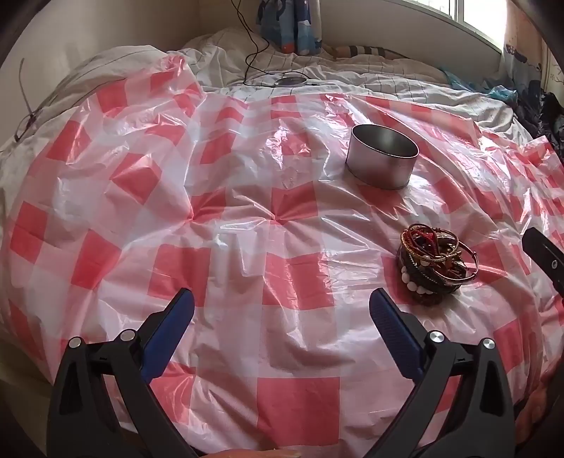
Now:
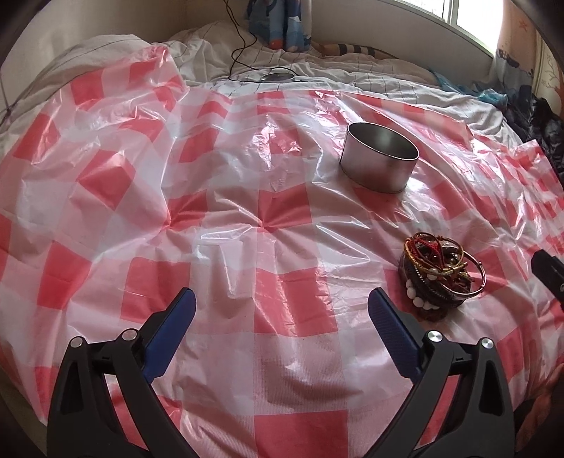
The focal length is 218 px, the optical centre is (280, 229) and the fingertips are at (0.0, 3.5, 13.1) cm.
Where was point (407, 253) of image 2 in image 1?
[402, 242]
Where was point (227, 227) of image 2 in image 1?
[243, 219]
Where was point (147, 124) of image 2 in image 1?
[169, 129]
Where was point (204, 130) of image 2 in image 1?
[222, 135]
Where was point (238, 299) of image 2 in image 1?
[250, 277]
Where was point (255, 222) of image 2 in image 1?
[268, 216]
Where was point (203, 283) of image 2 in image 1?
[221, 265]
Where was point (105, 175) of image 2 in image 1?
[135, 175]
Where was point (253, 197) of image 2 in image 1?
[266, 194]
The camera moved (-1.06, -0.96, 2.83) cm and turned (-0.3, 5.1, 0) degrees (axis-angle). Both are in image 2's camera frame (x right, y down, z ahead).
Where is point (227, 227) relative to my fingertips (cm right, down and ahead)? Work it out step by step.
Match in image 1: (243, 219)
Lens distortion: small
With the camera's turn undone = (243, 219) rotated by (0.3, -5.1, 0) degrees = (223, 218)
Parallax in y = 218 - 227 = -9 px, too small to triangulate
Depth by eye ≈ 20.6 cm
Right of the camera = (x - centre x) × depth / focal length = (227 - 280) × 20.6 / 218 = -5.0 cm
Down from the camera = (y - centre y) × depth / focal length = (227 - 229) × 20.6 / 218 = -0.2 cm
Offset = (right, down, depth) - fingertips = (-5.0, -0.2, 20.6) - (0.0, 3.5, 13.1) = (-5.0, -3.7, 7.5) cm
Between the fingers? no
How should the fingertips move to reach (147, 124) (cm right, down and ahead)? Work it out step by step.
Match in image 1: (169, 129)
Lens distortion: too large to triangulate
Depth by eye ≈ 22.6 cm
Right of the camera ≈ -17.8 cm
Down from the camera ≈ -14.0 cm
Offset = (right, down, depth) - fingertips = (-17.8, -14.0, 22.6) - (0.0, 3.5, 13.1) = (-17.8, -17.5, 9.5) cm
Between the fingers? no
